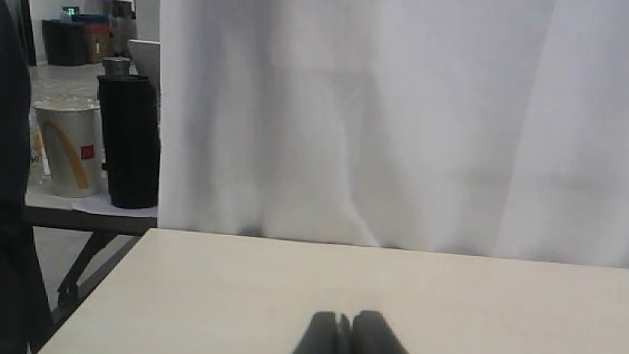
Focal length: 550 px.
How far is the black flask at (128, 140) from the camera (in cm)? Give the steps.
Real size ≈ 22.0 cm
Opposite edges: (125, 58), (132, 209)
Apparent size = √((132 - 125)² + (209 - 58)²) = 151 px
Distance = focal length × real size / apparent size = 550 × 22.0 / 151 = 80.1 cm
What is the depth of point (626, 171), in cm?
67.6
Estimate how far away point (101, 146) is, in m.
0.816
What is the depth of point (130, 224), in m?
0.778
